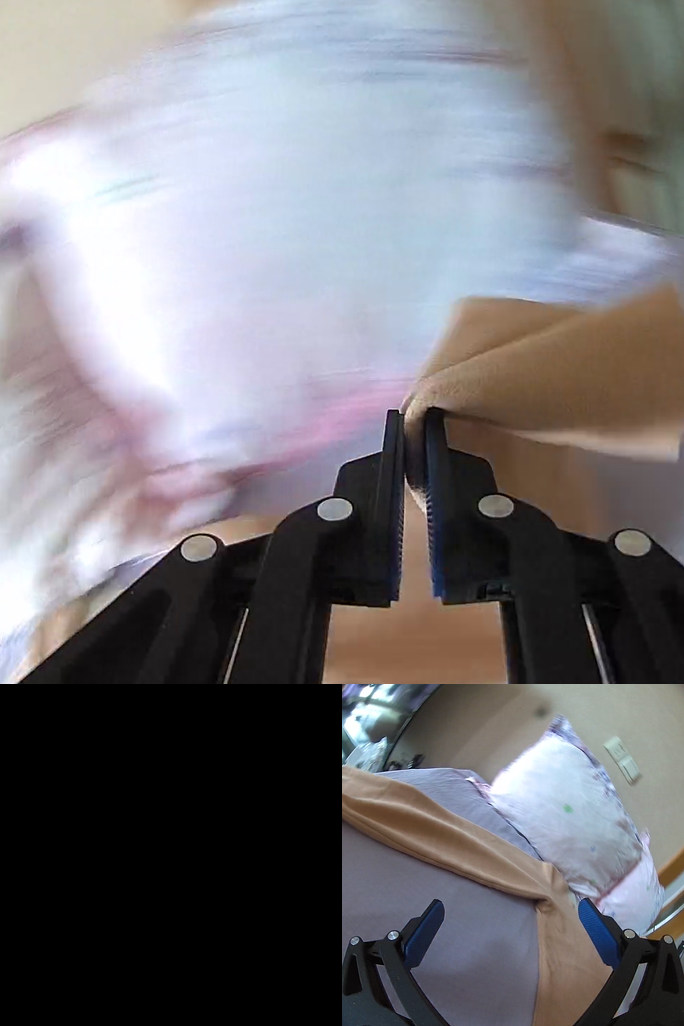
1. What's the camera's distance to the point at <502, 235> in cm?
about 27.2 cm
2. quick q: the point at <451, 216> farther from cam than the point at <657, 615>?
yes
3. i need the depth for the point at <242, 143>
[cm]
about 24.8 cm
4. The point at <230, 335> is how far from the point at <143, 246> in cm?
about 8.8 cm
